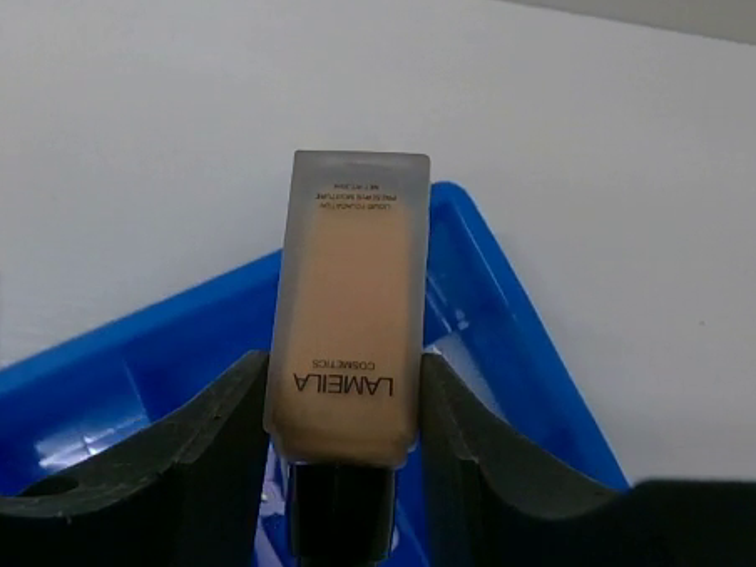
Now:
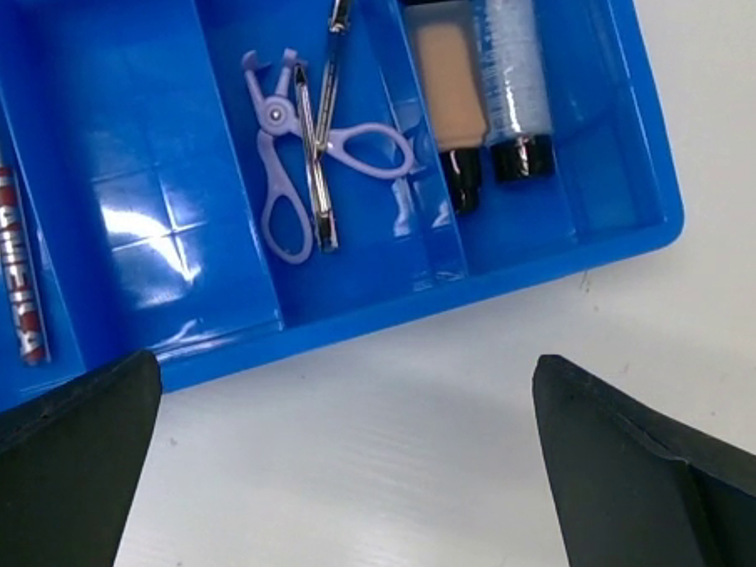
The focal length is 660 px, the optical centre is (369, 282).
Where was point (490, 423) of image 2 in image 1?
out of view
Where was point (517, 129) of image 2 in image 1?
hidden
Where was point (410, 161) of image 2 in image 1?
hidden
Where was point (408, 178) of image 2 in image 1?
hidden
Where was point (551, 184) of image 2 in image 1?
hidden
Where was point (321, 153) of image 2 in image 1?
hidden
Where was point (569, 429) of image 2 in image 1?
on the gripper
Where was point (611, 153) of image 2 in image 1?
hidden
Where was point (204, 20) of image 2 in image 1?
hidden
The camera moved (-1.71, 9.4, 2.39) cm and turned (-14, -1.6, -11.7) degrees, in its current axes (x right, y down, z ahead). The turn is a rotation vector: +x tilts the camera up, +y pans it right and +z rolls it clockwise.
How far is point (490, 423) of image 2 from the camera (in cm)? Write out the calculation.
Match in image 1: out of view, so can't triangulate
Estimated depth: about 34.9 cm
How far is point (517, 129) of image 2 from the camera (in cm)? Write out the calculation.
Match in image 1: hidden, so can't triangulate
Estimated depth: about 31.2 cm
